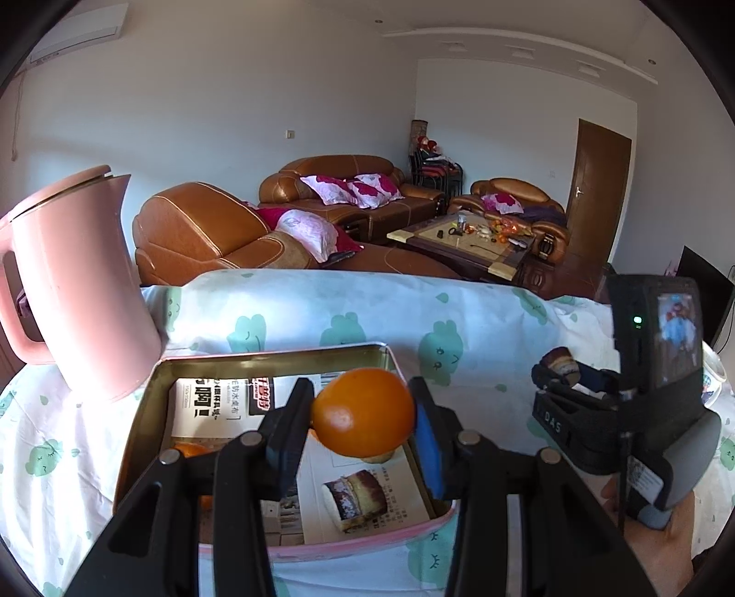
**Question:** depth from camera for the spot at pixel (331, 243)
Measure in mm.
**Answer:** 1294 mm

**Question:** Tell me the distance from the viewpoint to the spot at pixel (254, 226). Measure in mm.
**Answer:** 1025 mm

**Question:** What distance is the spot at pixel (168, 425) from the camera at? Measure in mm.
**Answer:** 184 mm

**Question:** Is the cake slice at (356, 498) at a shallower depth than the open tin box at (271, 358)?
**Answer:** yes

